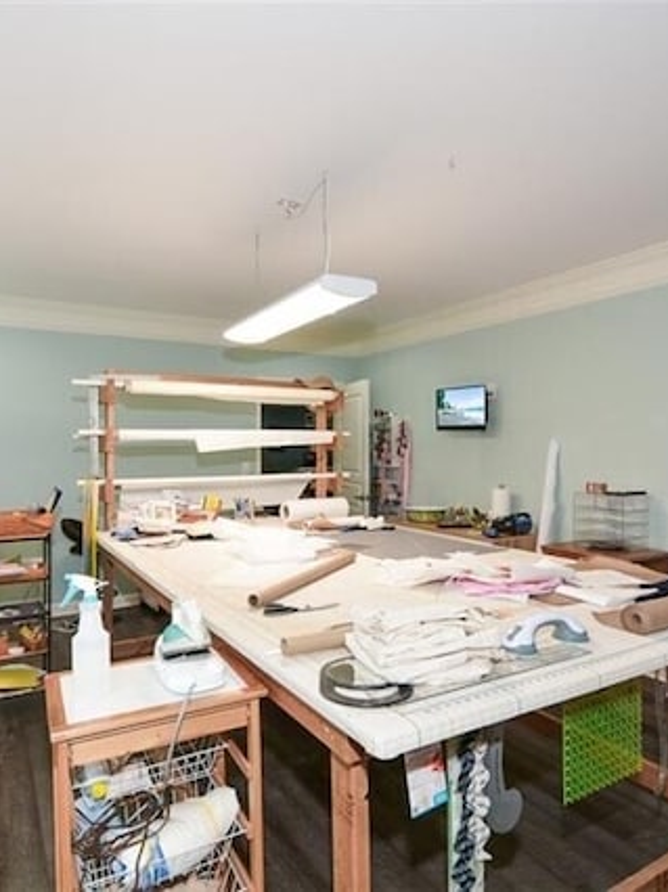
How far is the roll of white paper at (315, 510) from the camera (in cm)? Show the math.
Endpoints: (280, 511), (350, 505)
Actual span ≈ 40.2 cm
Apparent span = sqrt((350 - 280)^2 + (511 - 505)^2) = 70 px
Focal length ≈ 610 px
Distance from the camera = focal length * actual span / apparent span = 610 * 40.2 / 70 = 350.3 cm
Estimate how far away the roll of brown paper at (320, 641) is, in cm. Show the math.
Endpoints: (279, 645), (349, 631)
Actual span ≈ 16.5 cm
Apparent span = sqrt((349 - 279)^2 + (645 - 631)^2) = 71 px
Distance from the camera = focal length * actual span / apparent span = 610 * 16.5 / 71 = 141.8 cm
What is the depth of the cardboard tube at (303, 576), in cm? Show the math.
Endpoints: (249, 604), (355, 551)
Actual span ≈ 38.7 cm
Apparent span = sqrt((355 - 249)^2 + (604 - 551)^2) = 119 px
Distance from the camera = focal length * actual span / apparent span = 610 * 38.7 / 119 = 198.4 cm
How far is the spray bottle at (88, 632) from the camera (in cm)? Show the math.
Endpoints: (80, 573), (91, 679)
Actual span ≈ 26.3 cm
Apparent span = sqrt((91 - 80)^2 + (679 - 573)^2) = 107 px
Distance from the camera = focal length * actual span / apparent span = 610 * 26.3 / 107 = 149.9 cm
